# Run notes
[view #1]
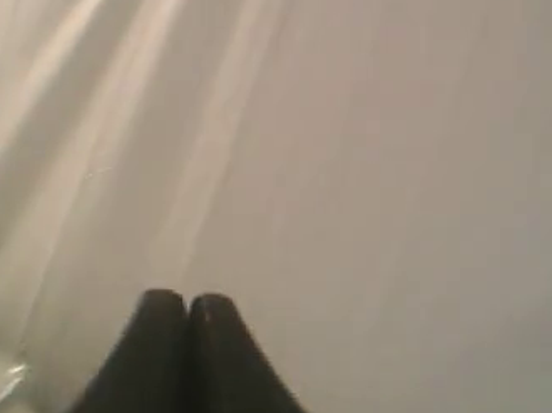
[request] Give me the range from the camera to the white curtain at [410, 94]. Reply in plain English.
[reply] About 0.586 m.
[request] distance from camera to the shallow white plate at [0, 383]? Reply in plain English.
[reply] Maybe 0.727 m.
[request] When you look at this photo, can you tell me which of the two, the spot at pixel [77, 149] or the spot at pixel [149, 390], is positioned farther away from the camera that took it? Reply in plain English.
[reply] The spot at pixel [77, 149] is further away.
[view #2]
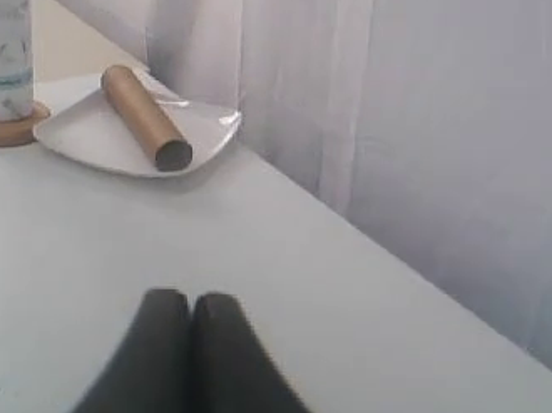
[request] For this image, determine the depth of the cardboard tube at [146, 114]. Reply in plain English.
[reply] It's 1.046 m away.
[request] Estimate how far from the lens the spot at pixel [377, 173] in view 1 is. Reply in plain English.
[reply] Looks like 0.593 m.
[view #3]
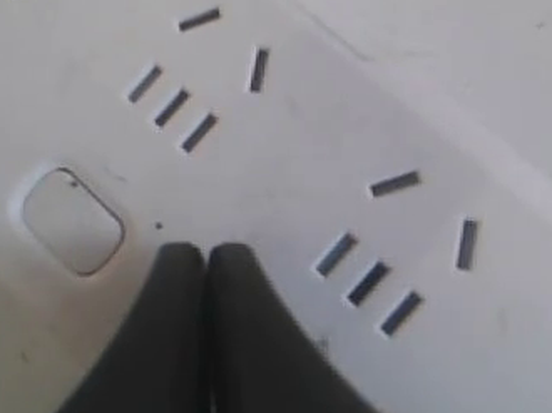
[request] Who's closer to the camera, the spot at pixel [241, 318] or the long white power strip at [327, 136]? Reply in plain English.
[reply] The spot at pixel [241, 318], it seems.
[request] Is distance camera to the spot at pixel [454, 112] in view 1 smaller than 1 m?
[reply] yes
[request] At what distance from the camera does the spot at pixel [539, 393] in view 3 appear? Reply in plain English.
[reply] Estimated at 0.127 m.
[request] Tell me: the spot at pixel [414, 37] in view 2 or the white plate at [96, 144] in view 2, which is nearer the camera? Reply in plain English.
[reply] That's the spot at pixel [414, 37] in view 2.
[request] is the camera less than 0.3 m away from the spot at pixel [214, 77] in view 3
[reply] yes
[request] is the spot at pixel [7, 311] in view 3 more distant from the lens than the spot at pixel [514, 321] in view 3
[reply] yes
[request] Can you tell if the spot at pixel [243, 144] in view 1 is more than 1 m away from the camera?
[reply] no
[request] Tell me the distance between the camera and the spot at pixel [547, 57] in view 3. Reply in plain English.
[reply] Roughly 0.156 m from the viewpoint.
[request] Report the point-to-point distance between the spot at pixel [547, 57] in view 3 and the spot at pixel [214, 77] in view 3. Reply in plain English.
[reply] 0.064 m or so.
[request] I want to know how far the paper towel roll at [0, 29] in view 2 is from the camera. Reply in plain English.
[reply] 0.961 m, roughly.
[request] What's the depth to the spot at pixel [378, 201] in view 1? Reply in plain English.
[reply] 0.590 m or so.
